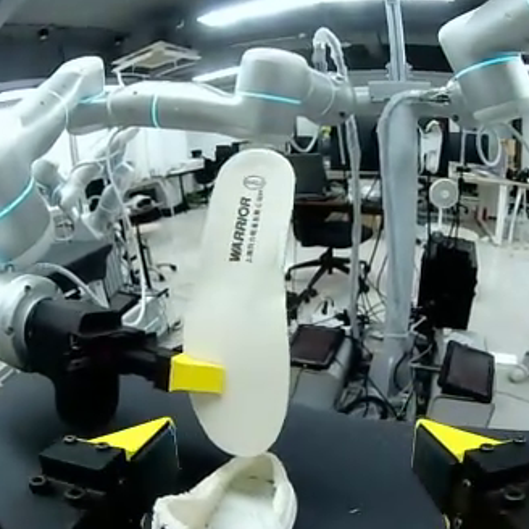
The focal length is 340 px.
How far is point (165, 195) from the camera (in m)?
5.208
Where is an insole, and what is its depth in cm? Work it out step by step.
Position in the image: (247, 297)
Opposite edges: (189, 301), (285, 303)
Span in pixels = sqrt((285 - 189)^2 + (303 - 301)^2) = 96 px
Physical span ≈ 7.4 cm
Distance = focal length * physical span / span in pixels = 340 * 7.4 / 96 = 26.2 cm
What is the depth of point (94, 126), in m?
0.523
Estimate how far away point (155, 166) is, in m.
5.275
